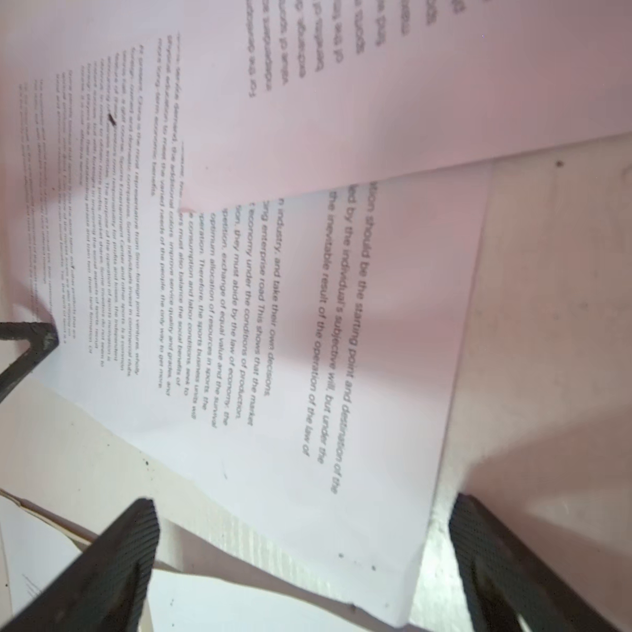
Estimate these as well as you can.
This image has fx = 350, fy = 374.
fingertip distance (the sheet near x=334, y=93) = 114 millimeters
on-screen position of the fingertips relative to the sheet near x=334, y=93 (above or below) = below
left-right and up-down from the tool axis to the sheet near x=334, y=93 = right: 11 millimeters, up: 95 millimeters
